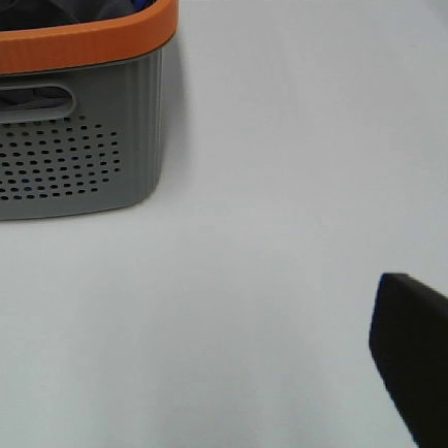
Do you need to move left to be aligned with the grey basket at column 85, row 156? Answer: Yep
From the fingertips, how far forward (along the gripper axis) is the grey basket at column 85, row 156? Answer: 10.5 inches
